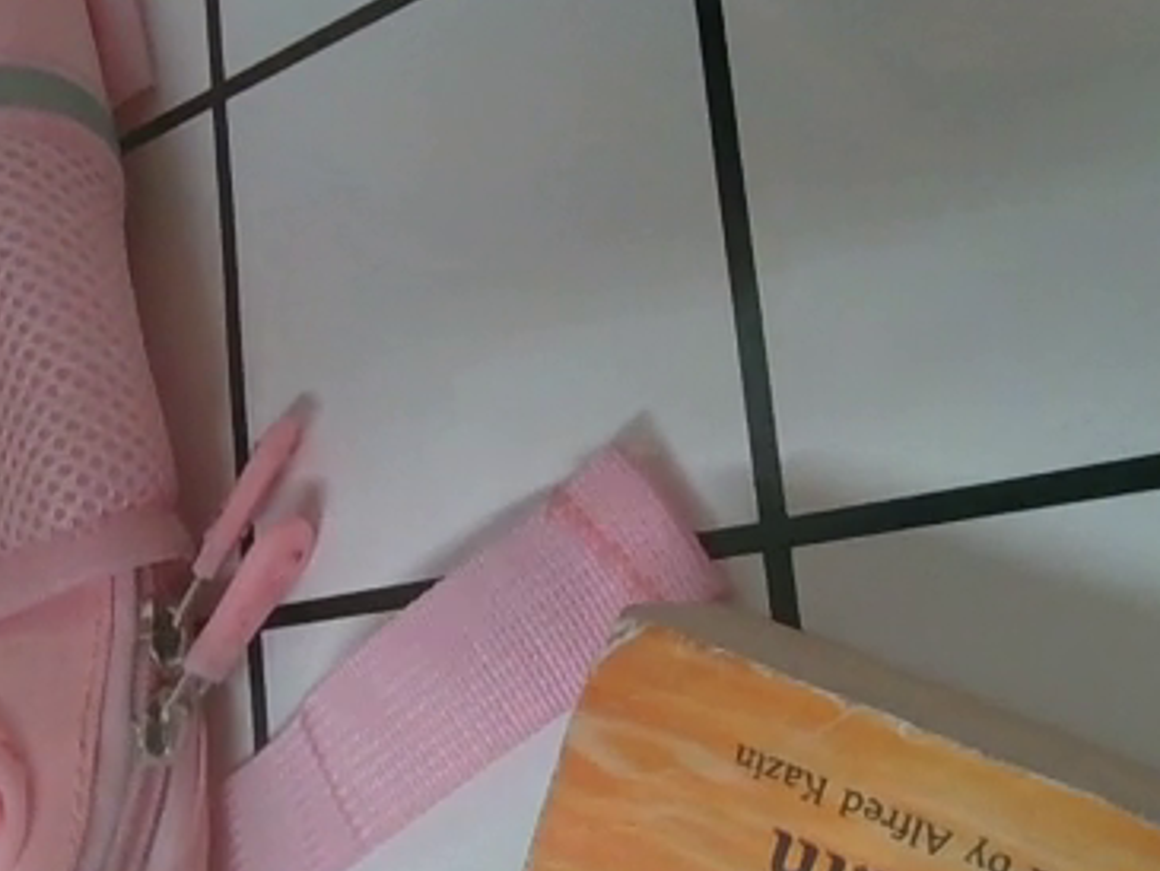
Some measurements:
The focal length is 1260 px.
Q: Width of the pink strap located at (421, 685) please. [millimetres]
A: 29 millimetres
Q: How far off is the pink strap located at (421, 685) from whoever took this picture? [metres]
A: 0.200 metres
